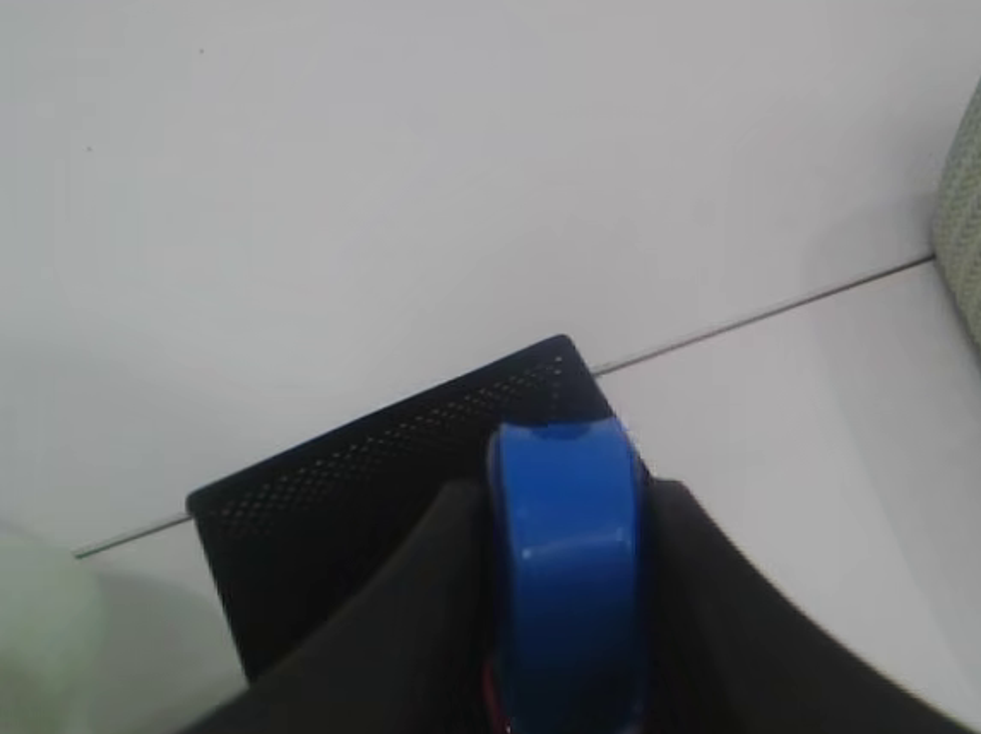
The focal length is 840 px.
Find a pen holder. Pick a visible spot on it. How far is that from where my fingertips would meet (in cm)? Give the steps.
Where the fingertips would meet: at (563, 542), depth: about 12.0 cm
Pen holder: at (368, 467), depth: about 14.5 cm
Forward = object depth - fingertip depth = 14.5 - 12.0 = 2.5 cm
Right of the fingertips: about -3.3 cm
Down from the fingertips: about -0.6 cm
Distance = sqrt(forward^2 + right^2 + down^2) = sqrt(2.5^2 + (-3.3)^2 + (-0.6)^2) = 4.2 cm
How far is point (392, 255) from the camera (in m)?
0.287
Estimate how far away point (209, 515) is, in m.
0.135
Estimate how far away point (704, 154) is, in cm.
31.8
